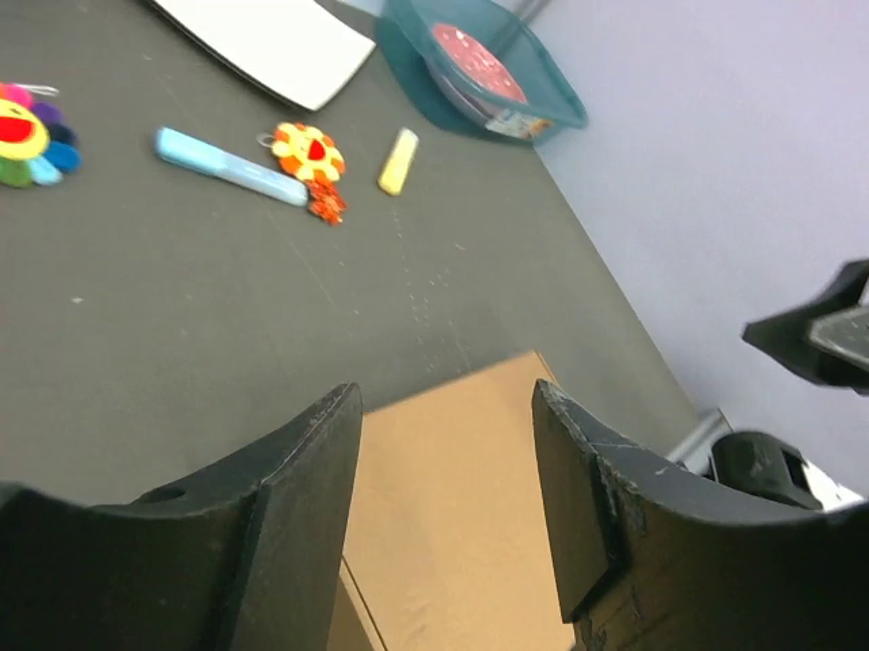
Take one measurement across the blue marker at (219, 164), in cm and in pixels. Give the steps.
Real size ≈ 12.1 cm
Opposite edges: (155, 139), (307, 200)
Size in the image = √((307 − 155)² + (200 − 139)²) = 164 px
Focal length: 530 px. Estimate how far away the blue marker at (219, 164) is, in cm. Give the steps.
Distance from the camera = focal length × real size ÷ size in the image = 530 × 12.1 ÷ 164 = 39.1 cm
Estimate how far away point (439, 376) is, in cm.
46.5
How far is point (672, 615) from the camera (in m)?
0.062
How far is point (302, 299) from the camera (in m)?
0.413
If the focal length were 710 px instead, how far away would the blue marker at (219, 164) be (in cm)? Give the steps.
Distance from the camera = focal length × real size ÷ size in the image = 710 × 12.1 ÷ 164 = 52.4 cm
